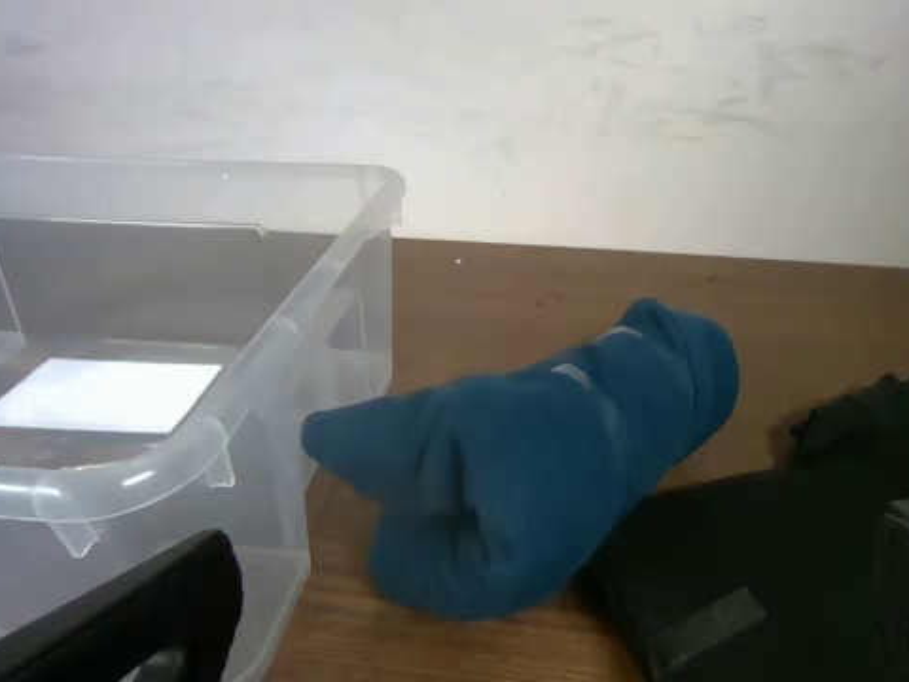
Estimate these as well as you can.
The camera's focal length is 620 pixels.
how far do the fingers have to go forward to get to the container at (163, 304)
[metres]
Around 0.331m forward.

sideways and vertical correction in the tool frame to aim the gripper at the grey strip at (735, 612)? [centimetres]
Shift 7.2cm right and 10.6cm down.

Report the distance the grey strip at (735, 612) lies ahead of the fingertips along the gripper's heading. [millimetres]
85mm or so.

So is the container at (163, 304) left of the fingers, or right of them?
Left.

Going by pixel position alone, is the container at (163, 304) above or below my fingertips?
In the image, the container at (163, 304) is above the fingertips.

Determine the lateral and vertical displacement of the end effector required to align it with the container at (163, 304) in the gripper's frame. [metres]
The gripper should go 0.263m left and 0.086m down.

